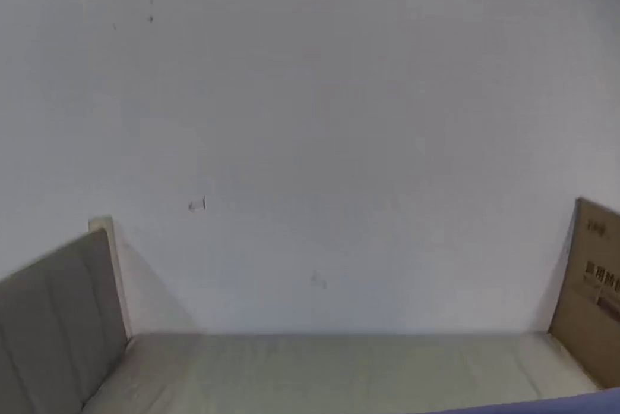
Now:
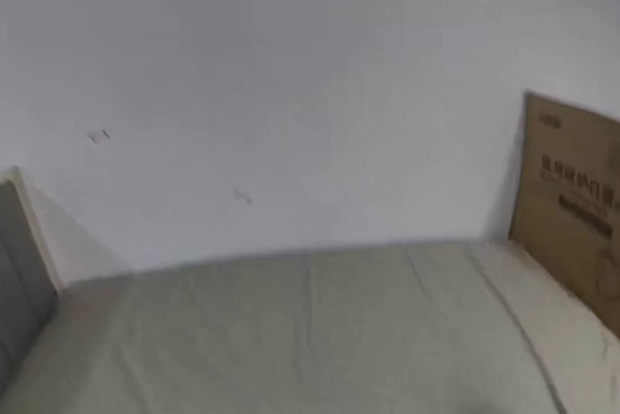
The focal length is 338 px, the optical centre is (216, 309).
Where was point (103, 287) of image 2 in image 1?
[174, 341]
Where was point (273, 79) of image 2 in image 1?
[359, 173]
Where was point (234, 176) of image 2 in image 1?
[313, 258]
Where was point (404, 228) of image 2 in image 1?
[455, 319]
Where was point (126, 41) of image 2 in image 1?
[233, 117]
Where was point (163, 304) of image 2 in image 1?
[235, 368]
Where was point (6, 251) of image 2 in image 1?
[92, 293]
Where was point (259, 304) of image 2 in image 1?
[324, 381]
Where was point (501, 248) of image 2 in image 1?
[540, 343]
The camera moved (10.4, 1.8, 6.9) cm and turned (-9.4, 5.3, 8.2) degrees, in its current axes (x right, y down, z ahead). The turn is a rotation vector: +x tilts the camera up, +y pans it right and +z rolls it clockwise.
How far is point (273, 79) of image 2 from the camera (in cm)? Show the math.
Same point in image 1: (359, 173)
Lens distortion: too large to triangulate
Depth: about 66.3 cm
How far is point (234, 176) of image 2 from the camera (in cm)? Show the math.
Same point in image 1: (313, 258)
Lens distortion: too large to triangulate
Depth: about 80.6 cm
